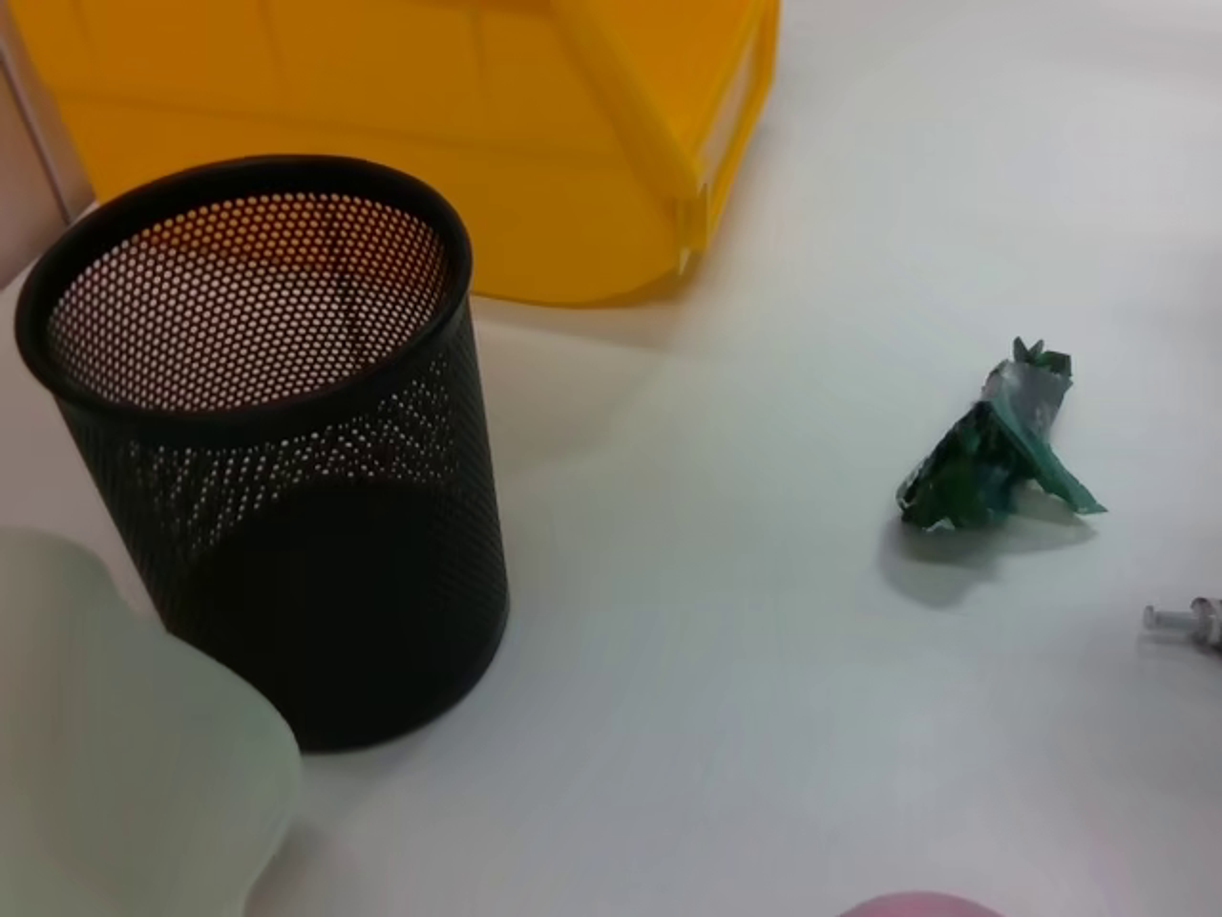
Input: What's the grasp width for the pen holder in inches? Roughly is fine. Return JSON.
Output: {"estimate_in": 3}
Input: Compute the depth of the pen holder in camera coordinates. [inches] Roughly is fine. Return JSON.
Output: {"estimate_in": 8}
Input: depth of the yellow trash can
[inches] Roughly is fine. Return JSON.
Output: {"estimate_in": 13}
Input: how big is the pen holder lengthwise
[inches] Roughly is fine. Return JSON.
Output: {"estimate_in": 5}
